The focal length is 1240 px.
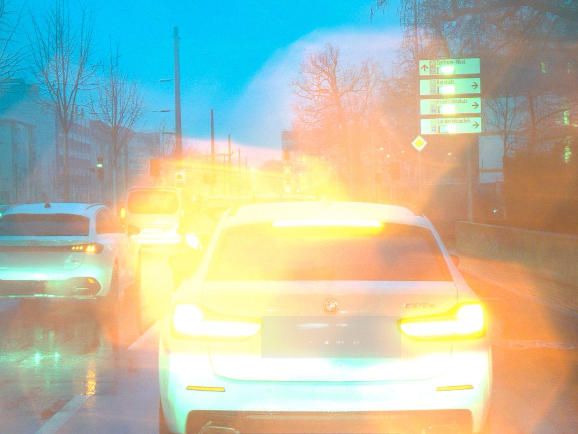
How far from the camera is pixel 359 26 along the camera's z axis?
35818 millimetres

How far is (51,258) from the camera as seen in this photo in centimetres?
1565

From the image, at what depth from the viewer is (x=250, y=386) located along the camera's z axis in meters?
6.11

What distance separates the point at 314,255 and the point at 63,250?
32.9 feet

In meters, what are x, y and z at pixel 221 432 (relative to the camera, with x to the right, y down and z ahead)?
(-0.33, 1.05, 6.07)

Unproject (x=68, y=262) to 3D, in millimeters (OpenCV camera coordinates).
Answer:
(-2795, 575, 15727)

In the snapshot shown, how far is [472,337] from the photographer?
617 centimetres

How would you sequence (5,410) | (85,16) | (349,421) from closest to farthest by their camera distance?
(349,421), (5,410), (85,16)

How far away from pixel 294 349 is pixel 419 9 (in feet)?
86.0

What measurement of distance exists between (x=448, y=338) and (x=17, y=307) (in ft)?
34.2

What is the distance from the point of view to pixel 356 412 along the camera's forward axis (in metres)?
6.08

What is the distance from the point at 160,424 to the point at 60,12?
29649mm

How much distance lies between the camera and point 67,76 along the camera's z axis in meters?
34.1

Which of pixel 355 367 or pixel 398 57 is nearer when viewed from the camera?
pixel 355 367

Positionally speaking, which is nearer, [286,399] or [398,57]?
[286,399]

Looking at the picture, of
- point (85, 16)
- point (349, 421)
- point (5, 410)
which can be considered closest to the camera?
point (349, 421)

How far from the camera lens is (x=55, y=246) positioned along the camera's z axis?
15710 mm

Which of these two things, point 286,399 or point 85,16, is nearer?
point 286,399

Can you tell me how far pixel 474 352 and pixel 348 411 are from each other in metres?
0.69

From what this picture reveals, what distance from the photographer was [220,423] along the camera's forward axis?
6.06 meters

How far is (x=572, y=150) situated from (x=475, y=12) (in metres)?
4.10

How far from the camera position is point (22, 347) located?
51.2 feet

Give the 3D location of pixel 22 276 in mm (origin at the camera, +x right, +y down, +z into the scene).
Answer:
(-3358, 741, 15620)
